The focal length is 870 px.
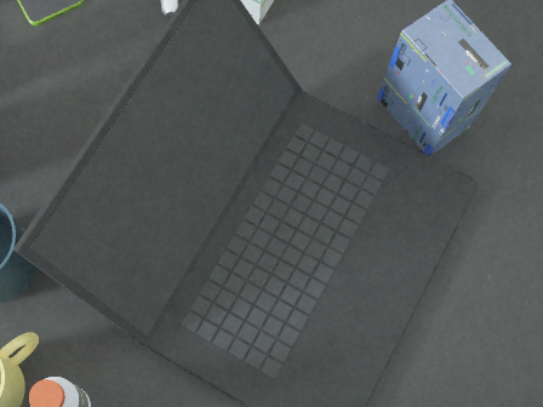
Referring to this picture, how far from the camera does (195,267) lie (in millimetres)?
927

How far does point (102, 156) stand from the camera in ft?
2.60

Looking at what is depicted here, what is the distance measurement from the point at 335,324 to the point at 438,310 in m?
0.11

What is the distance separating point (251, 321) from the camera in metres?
0.91

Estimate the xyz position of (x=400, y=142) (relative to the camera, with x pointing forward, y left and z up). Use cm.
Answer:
(98.0, -14.5, 6.9)

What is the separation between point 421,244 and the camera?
0.94 metres

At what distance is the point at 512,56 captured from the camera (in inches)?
40.65

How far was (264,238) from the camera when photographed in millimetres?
939

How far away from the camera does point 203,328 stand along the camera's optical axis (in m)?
0.91

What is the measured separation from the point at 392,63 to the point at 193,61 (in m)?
0.22

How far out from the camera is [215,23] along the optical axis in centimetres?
86.3

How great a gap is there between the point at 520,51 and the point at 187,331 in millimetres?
510

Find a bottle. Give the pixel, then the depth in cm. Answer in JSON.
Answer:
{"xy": [59, 402], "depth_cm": 77.4}

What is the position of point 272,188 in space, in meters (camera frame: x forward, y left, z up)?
(0.956, -0.001, 0.017)
